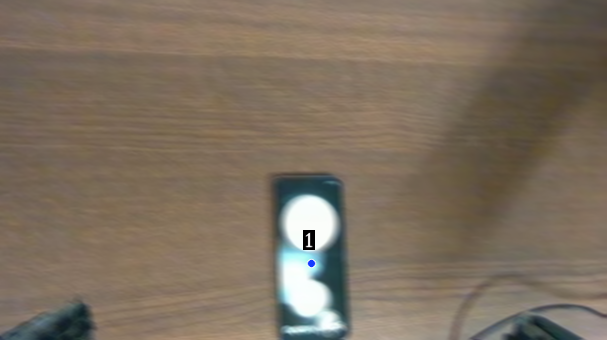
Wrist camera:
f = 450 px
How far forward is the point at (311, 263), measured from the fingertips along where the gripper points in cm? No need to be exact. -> The along-axis distance from the fingertips to the point at (311, 263) works out to 30 centimetres.
